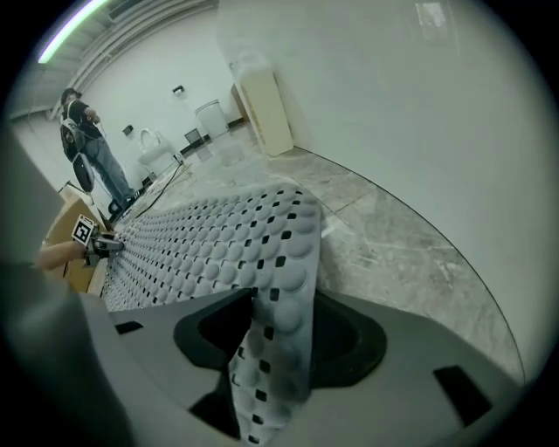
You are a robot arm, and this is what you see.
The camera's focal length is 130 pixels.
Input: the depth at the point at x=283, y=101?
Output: approx. 0.234 m
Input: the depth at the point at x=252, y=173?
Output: approx. 0.286 m
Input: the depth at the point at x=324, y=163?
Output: approx. 0.231 m
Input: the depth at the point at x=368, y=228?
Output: approx. 0.126 m
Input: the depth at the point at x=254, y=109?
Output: approx. 0.230 m
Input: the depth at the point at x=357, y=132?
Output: approx. 0.139 m
